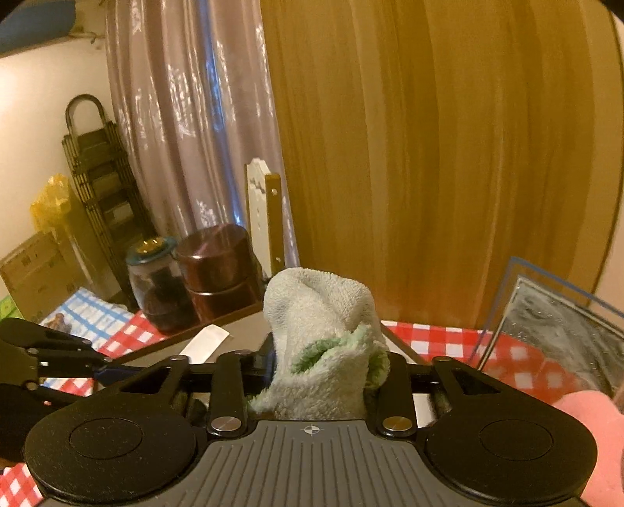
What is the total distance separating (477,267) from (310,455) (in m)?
0.40

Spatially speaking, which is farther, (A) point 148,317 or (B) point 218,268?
(A) point 148,317

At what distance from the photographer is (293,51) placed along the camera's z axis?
30.7 cm

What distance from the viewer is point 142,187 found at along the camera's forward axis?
185.1 cm

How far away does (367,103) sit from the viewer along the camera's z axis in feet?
1.04

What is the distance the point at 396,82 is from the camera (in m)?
0.29

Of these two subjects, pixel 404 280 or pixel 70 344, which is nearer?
pixel 70 344

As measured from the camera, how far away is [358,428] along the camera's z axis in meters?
0.06

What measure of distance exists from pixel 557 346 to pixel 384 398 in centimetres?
29.1

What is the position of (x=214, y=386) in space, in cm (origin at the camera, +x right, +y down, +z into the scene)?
(-2.6, 3.2, 7.2)

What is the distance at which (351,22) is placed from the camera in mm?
260

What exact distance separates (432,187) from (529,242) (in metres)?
0.16

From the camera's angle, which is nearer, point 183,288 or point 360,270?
point 360,270

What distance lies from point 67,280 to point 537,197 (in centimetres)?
192.3

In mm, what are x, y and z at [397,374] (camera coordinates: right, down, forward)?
(25, 31, 79)

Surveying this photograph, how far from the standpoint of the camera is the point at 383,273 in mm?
435

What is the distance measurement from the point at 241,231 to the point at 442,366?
35.0 cm

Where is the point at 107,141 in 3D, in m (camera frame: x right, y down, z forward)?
(-1.540, -0.972, 1.649)

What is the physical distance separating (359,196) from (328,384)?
1.139 feet

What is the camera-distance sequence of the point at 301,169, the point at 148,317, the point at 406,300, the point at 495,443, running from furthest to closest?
the point at 148,317 > the point at 406,300 > the point at 301,169 > the point at 495,443

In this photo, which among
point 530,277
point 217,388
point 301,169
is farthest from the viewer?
point 301,169

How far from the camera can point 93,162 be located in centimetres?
155.9

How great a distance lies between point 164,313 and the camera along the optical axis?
470 mm
